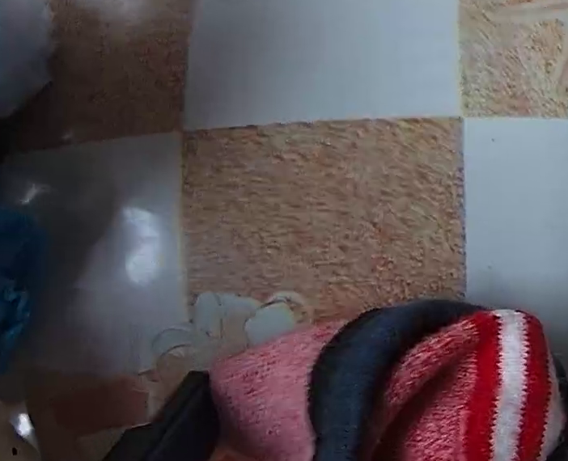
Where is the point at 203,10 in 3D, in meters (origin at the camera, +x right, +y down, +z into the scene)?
(-0.023, -0.055, 0.118)

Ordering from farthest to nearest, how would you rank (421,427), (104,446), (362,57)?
(104,446) → (362,57) → (421,427)

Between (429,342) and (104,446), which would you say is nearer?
(429,342)

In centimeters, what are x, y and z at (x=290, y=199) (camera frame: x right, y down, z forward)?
(0.1, -0.7, 11.3)

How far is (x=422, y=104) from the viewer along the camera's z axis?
0.105m

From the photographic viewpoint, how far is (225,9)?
0.117 metres

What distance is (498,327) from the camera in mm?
81

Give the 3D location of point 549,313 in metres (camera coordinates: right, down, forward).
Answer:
(0.059, 0.019, 0.099)

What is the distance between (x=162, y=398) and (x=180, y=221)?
1.83 inches

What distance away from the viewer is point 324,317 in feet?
0.369

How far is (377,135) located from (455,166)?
0.74 inches

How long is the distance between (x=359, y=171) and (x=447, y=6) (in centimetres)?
4.4

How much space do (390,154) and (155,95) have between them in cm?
6.1

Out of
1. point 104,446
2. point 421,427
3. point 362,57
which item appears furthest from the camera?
point 104,446

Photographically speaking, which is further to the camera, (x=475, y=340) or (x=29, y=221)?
(x=29, y=221)

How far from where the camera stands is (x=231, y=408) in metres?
0.106

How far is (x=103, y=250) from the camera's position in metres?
0.127

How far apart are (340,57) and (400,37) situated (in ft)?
0.047

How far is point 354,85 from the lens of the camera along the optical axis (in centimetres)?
10.9

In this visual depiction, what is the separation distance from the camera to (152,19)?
0.122 m

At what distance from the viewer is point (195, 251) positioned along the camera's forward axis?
0.120 meters

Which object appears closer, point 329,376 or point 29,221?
point 329,376

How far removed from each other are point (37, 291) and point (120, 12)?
81 millimetres
